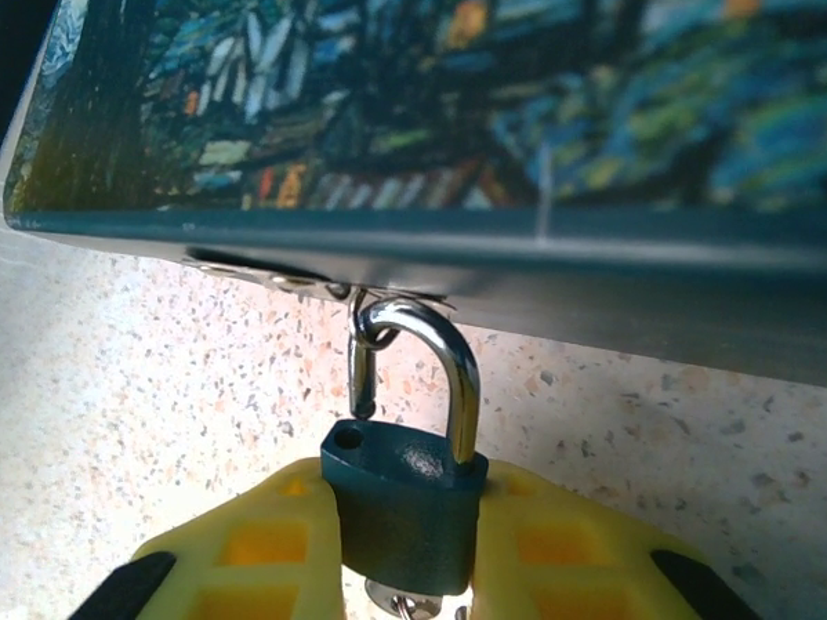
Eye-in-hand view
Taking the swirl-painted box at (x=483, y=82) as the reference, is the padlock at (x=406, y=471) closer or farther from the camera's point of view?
Farther
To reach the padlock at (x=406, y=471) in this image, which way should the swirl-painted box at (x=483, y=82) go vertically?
Down
